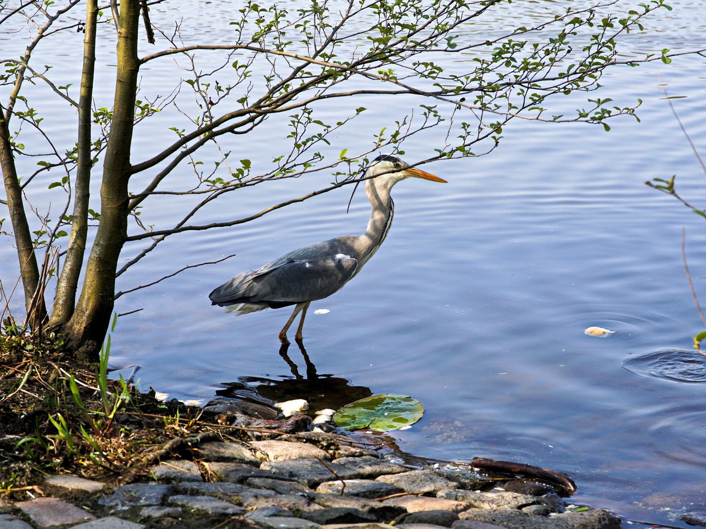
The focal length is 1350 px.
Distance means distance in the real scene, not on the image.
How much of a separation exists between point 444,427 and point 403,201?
9.73 meters

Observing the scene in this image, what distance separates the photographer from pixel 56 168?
65.8 feet

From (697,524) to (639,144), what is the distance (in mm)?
14485

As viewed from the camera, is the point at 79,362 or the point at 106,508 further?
the point at 79,362

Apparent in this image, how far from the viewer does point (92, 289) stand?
807 cm

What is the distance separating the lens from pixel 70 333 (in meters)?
8.19

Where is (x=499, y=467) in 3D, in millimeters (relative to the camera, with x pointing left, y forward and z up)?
(-819, 7531, -1131)

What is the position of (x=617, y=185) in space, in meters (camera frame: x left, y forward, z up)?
(-3.56, 18.17, 1.07)

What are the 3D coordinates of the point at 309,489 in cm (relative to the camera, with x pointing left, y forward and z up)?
(19, 584, -97)

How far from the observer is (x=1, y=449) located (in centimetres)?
543

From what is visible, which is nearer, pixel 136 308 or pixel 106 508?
pixel 106 508

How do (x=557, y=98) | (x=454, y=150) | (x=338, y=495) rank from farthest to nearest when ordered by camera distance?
(x=557, y=98) → (x=454, y=150) → (x=338, y=495)

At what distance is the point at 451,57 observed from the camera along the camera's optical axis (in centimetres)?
2828

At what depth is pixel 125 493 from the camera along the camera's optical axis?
504cm

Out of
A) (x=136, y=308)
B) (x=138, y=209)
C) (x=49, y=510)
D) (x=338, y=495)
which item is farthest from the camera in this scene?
(x=138, y=209)

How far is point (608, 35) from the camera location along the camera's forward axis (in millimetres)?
31187

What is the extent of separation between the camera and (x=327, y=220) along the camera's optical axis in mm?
17192

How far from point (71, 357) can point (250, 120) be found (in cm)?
180

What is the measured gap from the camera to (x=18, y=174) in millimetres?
18755

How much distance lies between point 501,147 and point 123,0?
47.2ft

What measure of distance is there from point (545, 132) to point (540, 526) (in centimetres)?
1731

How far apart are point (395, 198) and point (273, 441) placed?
1174 centimetres

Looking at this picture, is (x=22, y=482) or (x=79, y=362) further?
(x=79, y=362)
